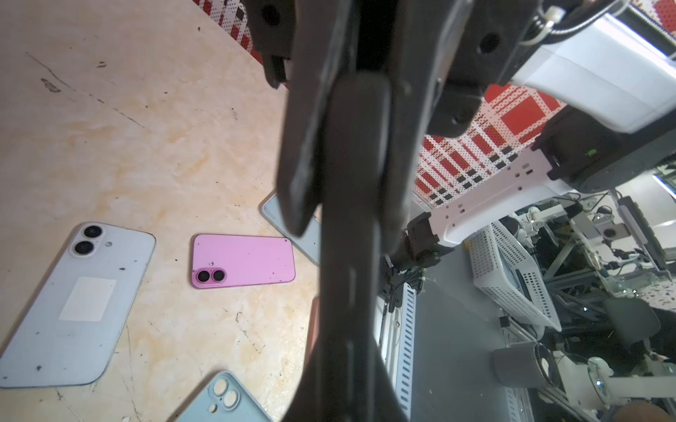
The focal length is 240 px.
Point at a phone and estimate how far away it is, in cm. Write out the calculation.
Pixel: (233, 260)
Edges: (192, 261), (293, 261)
Size in the image = 293 − 192 = 101 px
Actual size ≈ 14.6 cm
Distance = focal length × actual size / size in the image = 240 × 14.6 / 101 = 34.7 cm
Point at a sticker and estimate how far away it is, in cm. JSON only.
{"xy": [92, 291], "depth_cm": 24.6}
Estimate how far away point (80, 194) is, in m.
0.277
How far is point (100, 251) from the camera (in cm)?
26.2
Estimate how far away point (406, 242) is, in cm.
48.6
